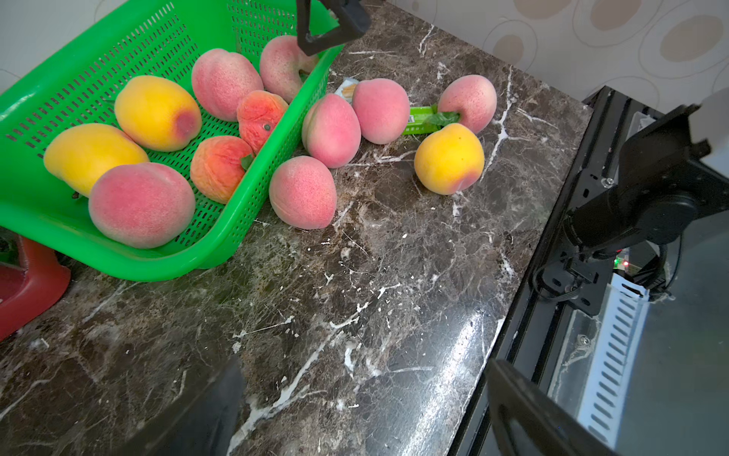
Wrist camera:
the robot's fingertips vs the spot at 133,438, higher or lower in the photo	higher
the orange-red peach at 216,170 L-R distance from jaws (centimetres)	left 15.1
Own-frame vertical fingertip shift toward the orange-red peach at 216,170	up
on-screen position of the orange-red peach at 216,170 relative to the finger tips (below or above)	above
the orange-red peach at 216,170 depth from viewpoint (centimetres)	26.7
